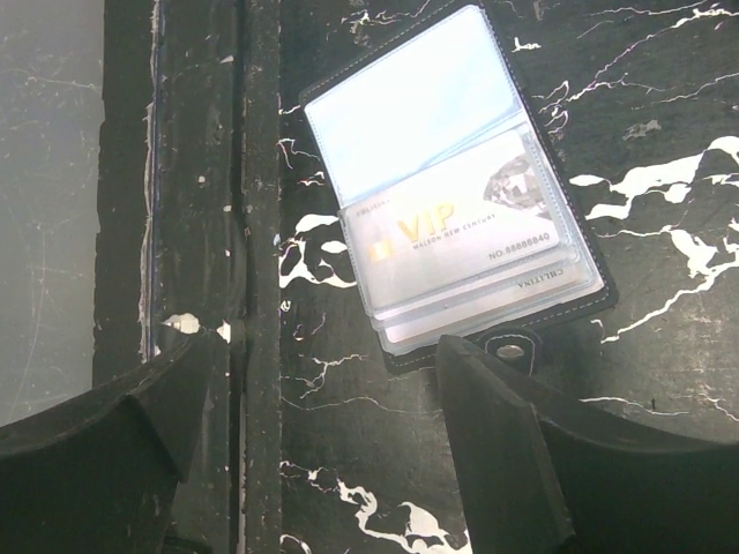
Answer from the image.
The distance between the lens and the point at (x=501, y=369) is 11.4 centimetres.
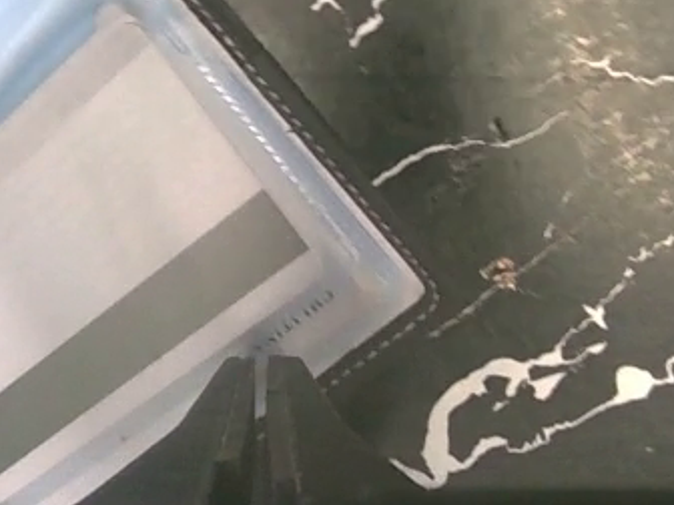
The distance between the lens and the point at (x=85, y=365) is 15.9 centimetres.
